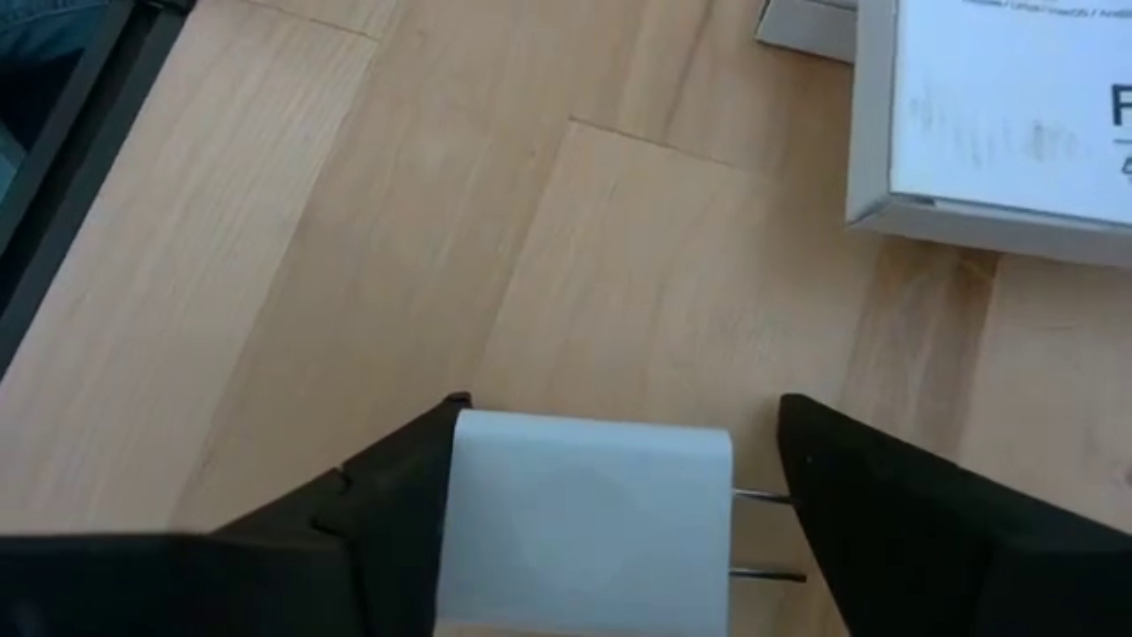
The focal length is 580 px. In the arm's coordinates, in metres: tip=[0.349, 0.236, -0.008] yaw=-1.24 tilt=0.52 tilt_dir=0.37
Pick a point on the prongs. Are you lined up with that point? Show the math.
Prongs: at (763, 498)
Going straight down, the gripper lands at: (623, 419)
Offset right in the picture ≈ 0.025 m
Offset up in the picture ≈ -0.014 m
Picture right, in the arm's axes = (cos(yaw), sin(yaw)) = (cos(-1.24), sin(-1.24)) = (0.325, -0.946)
Picture up, in the arm's axes = (-sin(yaw), cos(yaw)) = (0.946, 0.325)
Move = offset right * picture right + offset up * picture up = 0.025 * (0.325, -0.946) + (-0.014) * (0.946, 0.325) = (-0.005, -0.028) m
Goal = tip + move = (0.349, 0.236) + (-0.005, -0.028) = (0.344, 0.208) m
Distance to move = sqrt((-0.005)^2 + (-0.028)^2) = 0.028 m
Lined up (within 0.02 m)? 0.028 >= 0.02, so no
